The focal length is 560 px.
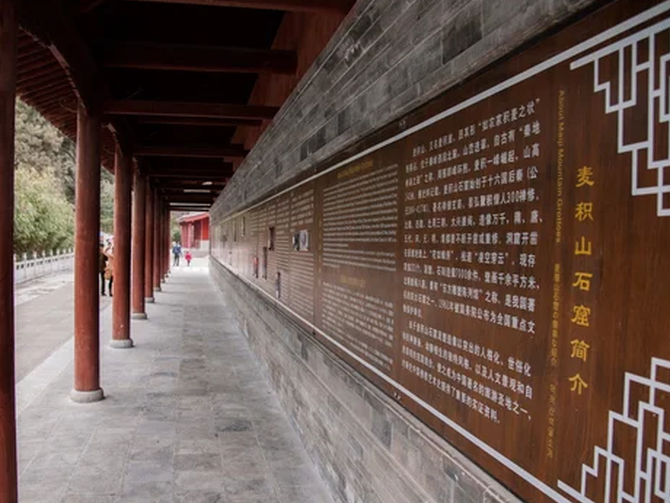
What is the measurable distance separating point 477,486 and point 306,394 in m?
2.89

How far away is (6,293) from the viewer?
3238 millimetres

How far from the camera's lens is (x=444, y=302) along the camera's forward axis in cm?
210

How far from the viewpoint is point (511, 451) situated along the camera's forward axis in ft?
5.48

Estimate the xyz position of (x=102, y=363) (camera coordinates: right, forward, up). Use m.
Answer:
(-3.23, 7.68, -1.56)

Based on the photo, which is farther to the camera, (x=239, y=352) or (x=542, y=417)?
(x=239, y=352)

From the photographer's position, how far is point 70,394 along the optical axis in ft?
19.9

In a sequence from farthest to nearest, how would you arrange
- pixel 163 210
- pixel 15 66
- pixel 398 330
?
pixel 163 210 → pixel 15 66 → pixel 398 330

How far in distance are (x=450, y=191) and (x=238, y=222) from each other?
29.6 feet

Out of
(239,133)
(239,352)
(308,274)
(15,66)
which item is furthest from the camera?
(239,133)

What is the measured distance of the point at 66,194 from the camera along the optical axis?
4103 centimetres

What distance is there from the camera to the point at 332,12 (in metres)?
3.70

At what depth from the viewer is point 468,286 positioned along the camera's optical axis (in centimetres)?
192

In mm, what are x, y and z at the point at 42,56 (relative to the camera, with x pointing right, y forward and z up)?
(-2595, 4914, 1734)

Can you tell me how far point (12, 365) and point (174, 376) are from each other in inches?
153

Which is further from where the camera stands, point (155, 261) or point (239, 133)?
point (155, 261)

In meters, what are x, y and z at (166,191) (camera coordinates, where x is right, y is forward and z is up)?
(-6.05, 20.02, 2.14)

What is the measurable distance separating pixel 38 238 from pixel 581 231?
27.0 meters

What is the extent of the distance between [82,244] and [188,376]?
221 centimetres

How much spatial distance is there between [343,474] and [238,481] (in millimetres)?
921

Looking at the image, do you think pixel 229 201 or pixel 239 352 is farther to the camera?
pixel 229 201

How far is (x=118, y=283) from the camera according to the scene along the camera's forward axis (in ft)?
28.0

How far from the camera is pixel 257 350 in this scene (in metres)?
8.01
